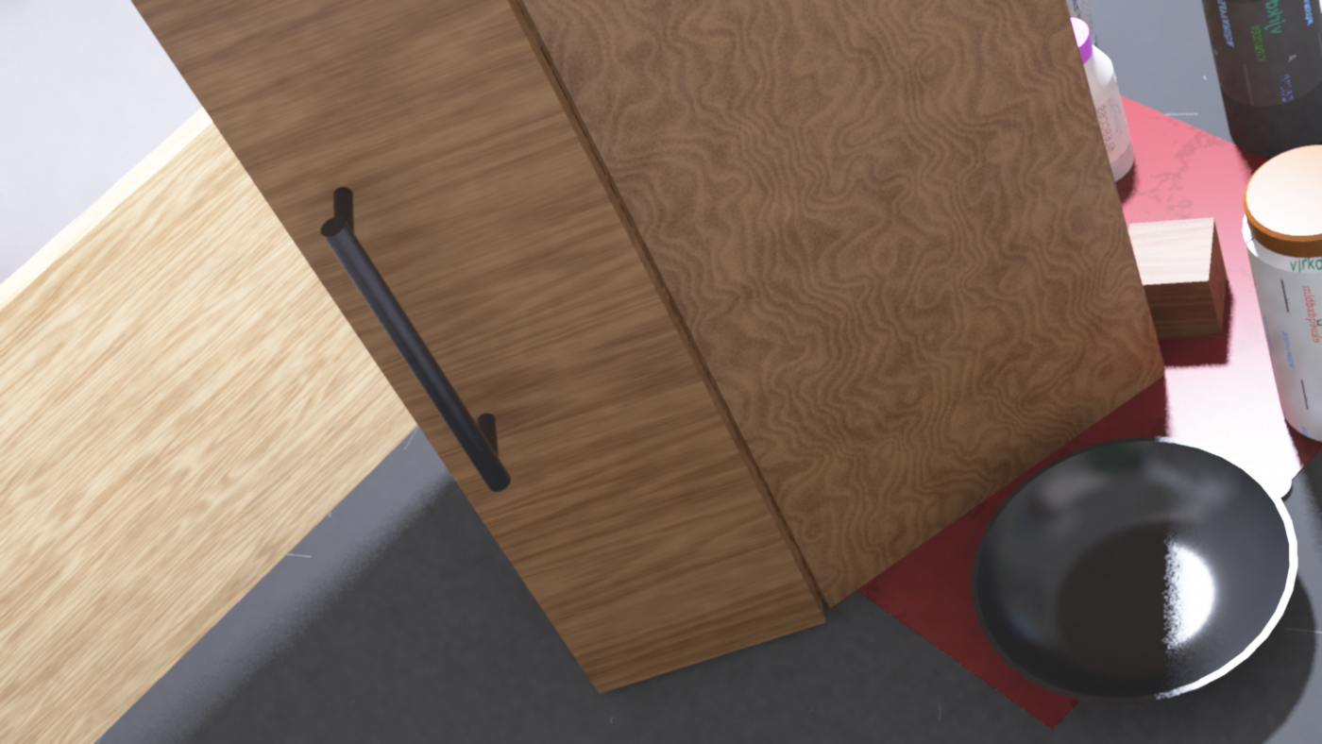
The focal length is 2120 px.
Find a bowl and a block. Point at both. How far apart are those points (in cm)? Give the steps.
Bowl: pixel (1133, 569), depth ~ 104.3 cm
Block: pixel (1181, 276), depth ~ 110.0 cm
Offset across the image ~ 15.2 cm
Depth offset = 110.0 - 104.3 = 5.7 cm
Total distance = sqrt(offset across the image**2 + depth offset**2) = sqrt(15.2**2 + 5.7**2) = 16.2 cm
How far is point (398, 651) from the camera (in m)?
1.180
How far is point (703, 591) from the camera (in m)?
1.057
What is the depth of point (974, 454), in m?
1.082
